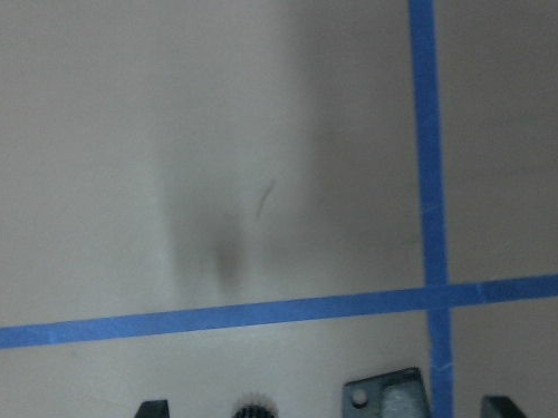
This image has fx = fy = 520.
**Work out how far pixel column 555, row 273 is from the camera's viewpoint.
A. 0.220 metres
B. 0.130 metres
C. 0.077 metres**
A

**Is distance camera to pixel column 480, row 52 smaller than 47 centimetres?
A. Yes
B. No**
A

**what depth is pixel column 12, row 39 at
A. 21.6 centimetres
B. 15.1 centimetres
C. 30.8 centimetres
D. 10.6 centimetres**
A

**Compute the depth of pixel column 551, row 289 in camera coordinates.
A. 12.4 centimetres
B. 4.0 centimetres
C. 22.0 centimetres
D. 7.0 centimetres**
C

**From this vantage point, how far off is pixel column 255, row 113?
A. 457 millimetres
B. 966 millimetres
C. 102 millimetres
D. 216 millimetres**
D

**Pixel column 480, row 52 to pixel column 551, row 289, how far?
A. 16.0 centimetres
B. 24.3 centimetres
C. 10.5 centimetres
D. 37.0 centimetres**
C

